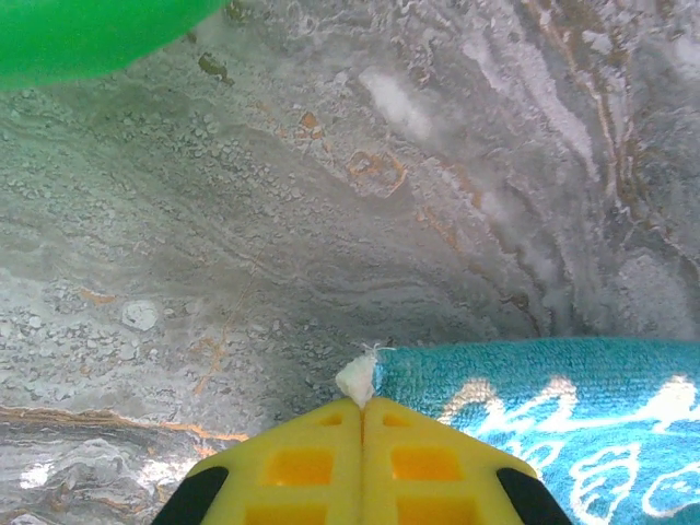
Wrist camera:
Of the spot at (531, 477) and the spot at (557, 126), which has the smaller depth?
Answer: The spot at (531, 477)
Compare the spot at (331, 407) with the spot at (629, 248): which one is closer to the camera?
Answer: The spot at (331, 407)
Report the depth value at the spot at (435, 216).
Answer: 17 centimeters
What is the depth value of the spot at (257, 412)?
Answer: 16 centimeters
How far into the scene is the spot at (33, 256), counting from the camera?
Answer: 13 centimeters
